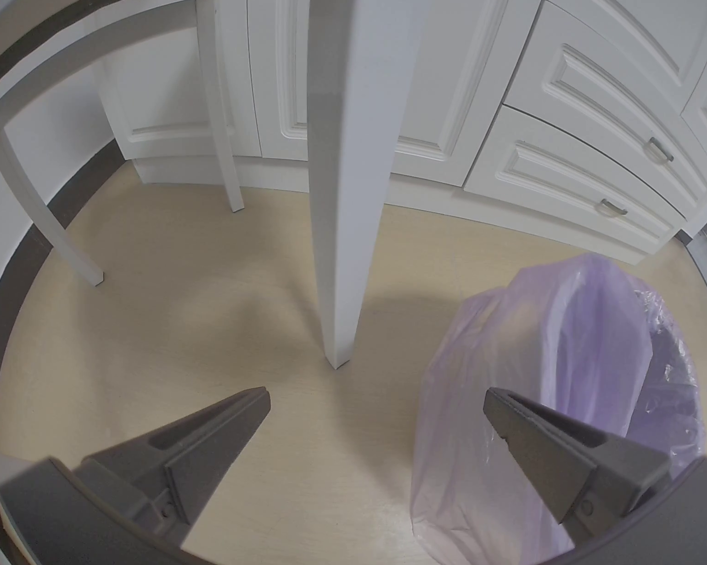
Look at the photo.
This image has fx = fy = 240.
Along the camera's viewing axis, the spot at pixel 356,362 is 31 cm out.
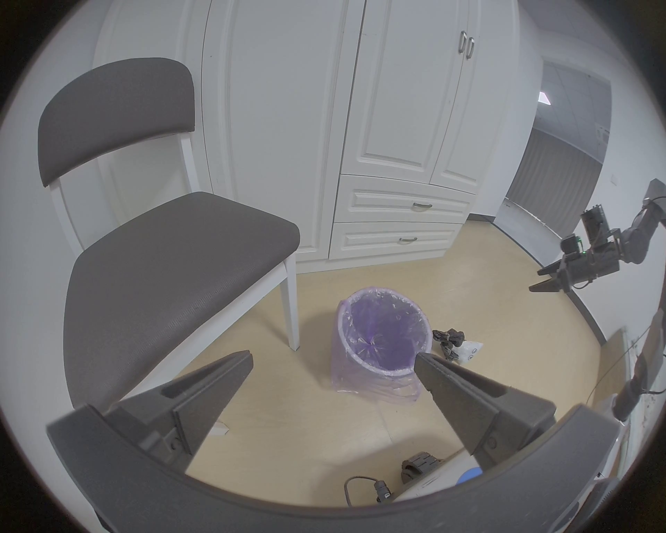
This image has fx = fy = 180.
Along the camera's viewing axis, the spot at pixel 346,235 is 73 cm out.
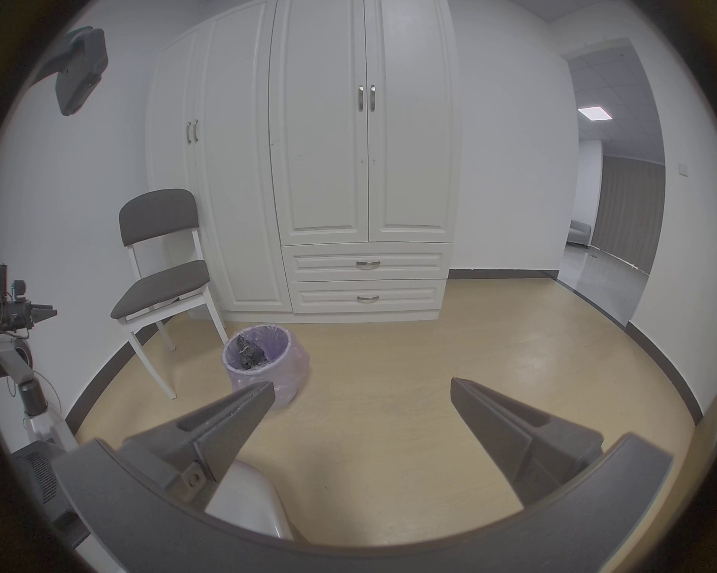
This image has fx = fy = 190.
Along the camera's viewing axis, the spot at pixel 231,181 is 69 cm out.
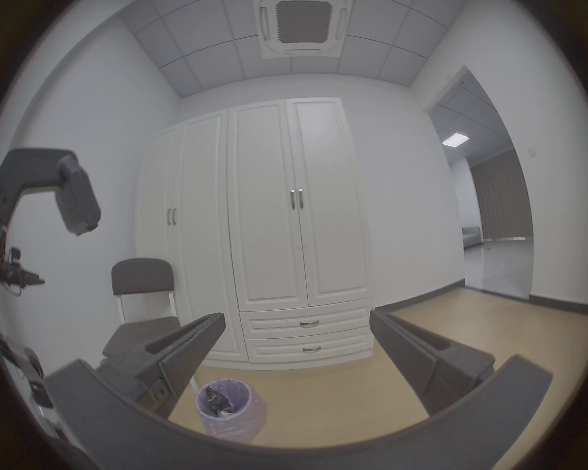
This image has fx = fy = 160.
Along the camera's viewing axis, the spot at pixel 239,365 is 83 cm out.
